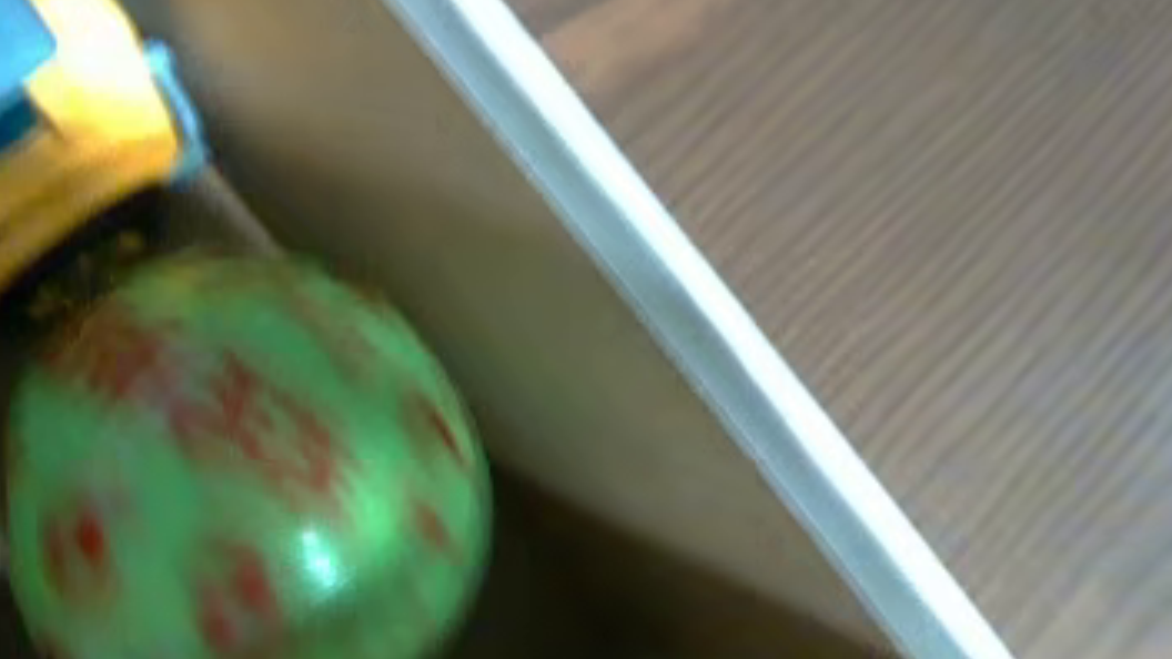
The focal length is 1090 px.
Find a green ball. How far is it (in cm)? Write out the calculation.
Location: (248, 467)
Endpoints: (8, 505), (487, 505)
Apparent span = 487 - 8 = 479 px
Real span: about 5.9 cm
Distance = focal length * real span / apparent span = 1090 * 5.9 / 479 = 13.4 cm
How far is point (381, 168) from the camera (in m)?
0.135
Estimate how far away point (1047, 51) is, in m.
0.256
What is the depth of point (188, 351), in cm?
12.6
